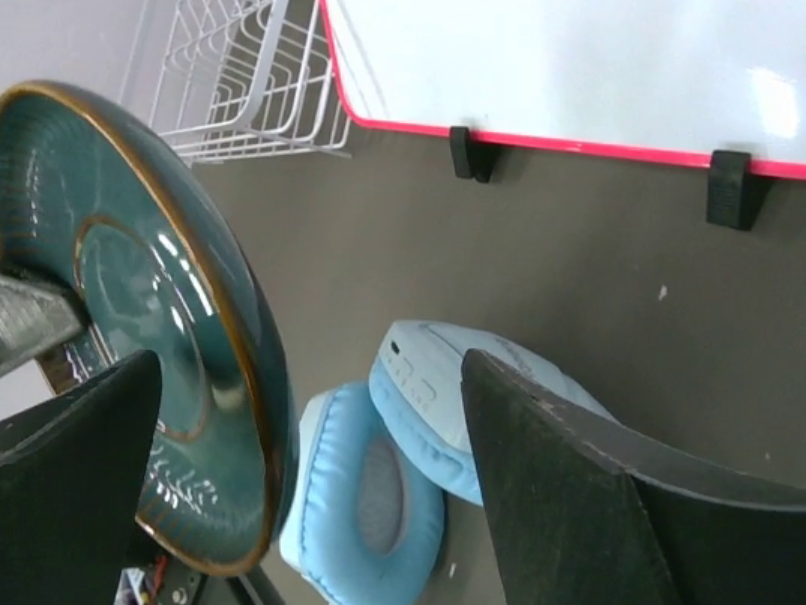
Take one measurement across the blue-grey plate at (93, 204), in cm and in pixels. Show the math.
Real size ≈ 12.5 cm
Edges: (33, 82), (261, 558)
Size in the image = sqrt((261 - 33)^2 + (558 - 82)^2) = 528 px
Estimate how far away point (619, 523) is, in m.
0.073
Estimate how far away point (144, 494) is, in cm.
17.6
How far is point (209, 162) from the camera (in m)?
0.688
